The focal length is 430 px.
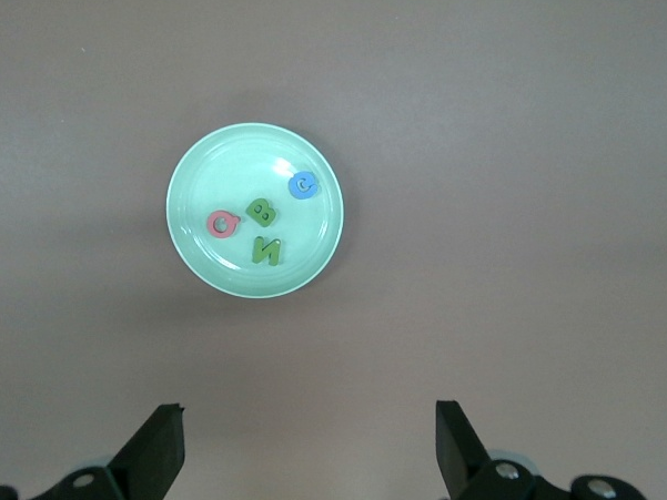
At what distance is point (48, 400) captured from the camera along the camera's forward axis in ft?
1.81

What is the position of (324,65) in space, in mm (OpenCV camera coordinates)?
(-10, -205, 479)

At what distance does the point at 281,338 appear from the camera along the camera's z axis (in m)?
0.54

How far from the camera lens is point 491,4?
1.541ft

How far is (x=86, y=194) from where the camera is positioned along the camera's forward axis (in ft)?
1.64

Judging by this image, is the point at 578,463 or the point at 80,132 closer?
the point at 80,132

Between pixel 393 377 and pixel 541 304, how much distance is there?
0.21 m

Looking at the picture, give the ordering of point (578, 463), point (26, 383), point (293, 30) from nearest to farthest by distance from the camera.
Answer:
1. point (293, 30)
2. point (26, 383)
3. point (578, 463)

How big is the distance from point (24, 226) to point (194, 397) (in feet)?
0.95

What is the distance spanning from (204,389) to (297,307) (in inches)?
6.50

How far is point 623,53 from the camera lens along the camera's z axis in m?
0.48

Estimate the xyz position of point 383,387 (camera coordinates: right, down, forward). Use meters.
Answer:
(0.065, 0.180, 0.559)

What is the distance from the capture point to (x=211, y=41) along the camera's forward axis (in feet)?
1.54

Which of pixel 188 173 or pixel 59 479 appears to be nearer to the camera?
pixel 188 173

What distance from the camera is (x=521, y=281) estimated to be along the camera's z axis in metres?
0.53

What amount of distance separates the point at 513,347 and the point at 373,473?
0.843 feet

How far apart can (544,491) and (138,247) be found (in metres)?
0.51

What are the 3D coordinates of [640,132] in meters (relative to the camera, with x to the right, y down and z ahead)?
(0.364, -0.139, 0.501)

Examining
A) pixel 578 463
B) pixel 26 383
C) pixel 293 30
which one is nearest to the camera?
pixel 293 30

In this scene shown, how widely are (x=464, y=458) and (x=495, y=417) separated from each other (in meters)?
0.52

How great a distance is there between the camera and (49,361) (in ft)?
1.77

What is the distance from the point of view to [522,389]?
56.5 centimetres

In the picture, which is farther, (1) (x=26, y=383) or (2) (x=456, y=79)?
(1) (x=26, y=383)
